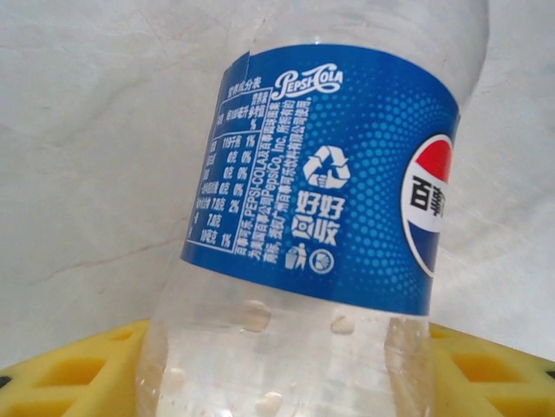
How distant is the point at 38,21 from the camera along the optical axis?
0.392 ft

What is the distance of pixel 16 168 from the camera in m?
0.114

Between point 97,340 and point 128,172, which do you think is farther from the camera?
point 128,172

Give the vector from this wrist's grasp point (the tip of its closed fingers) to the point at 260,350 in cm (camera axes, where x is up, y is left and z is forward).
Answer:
(1.3, 0.3, -3.9)

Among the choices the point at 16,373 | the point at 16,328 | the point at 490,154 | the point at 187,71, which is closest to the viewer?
the point at 16,373

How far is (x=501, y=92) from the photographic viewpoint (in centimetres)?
16.3

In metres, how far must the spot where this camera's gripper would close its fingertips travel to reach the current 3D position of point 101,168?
0.083

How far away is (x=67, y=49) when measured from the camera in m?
0.121

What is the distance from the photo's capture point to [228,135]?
0.068 meters

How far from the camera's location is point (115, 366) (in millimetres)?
67

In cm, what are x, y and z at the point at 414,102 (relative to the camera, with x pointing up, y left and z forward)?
(1.9, -2.5, 6.1)

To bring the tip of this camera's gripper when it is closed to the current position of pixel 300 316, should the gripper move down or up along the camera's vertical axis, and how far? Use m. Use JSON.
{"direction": "up", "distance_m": 0.018}

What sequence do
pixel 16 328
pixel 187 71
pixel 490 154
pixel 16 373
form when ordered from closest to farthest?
pixel 16 373 → pixel 16 328 → pixel 187 71 → pixel 490 154

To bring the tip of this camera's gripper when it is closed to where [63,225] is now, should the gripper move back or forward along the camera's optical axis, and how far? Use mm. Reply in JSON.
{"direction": "forward", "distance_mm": 23}

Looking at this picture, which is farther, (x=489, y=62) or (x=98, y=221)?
(x=489, y=62)

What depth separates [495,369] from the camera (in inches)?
2.74

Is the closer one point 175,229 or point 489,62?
point 175,229

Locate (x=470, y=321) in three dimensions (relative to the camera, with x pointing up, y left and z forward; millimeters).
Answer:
(-49, -87, 148)

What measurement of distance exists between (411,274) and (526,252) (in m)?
0.136

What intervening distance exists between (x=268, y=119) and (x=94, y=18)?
105 mm

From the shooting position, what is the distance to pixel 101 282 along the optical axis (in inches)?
4.59

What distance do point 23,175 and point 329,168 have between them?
0.360ft

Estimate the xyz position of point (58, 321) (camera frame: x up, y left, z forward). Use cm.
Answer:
(-3.7, 7.1, 11.2)

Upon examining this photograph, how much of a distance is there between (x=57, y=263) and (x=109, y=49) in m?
0.079

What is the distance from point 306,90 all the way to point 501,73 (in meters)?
0.156

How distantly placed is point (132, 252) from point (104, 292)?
16 mm

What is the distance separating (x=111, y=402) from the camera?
2.56 inches
